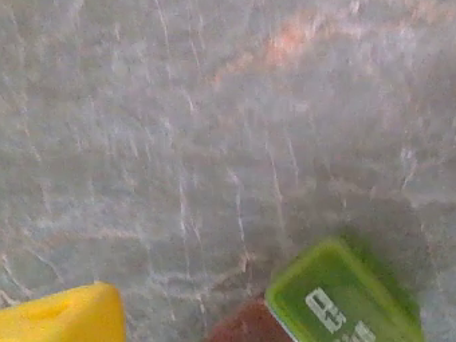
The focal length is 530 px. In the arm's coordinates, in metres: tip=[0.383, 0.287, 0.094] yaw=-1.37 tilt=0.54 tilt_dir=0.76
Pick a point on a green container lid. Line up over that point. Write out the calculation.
Green container lid: at (334, 298)
Going straight down, the gripper lands at: (376, 225)
Error right in the picture ≈ -0.007 m
Error up in the picture ≈ -0.015 m
Picture right, in the arm's axes = (cos(yaw), sin(yaw)) = (cos(-1.37), sin(-1.37)) = (0.199, -0.980)
Picture up, in the arm's axes = (-sin(yaw), cos(yaw)) = (0.980, 0.199)
Move = error right × picture right + error up × picture up = -0.007 × (0.199, -0.980) + (-0.015) × (0.980, 0.199) = (-0.016, 0.004) m
New position = tip + move = (0.383, 0.287) + (-0.016, 0.004) = (0.367, 0.291) m
Distance to move = √((-0.016)² + 0.004²) = 0.016 m
Lined up before the move (within 0.02 m)? 0.016 < 0.02, so yes
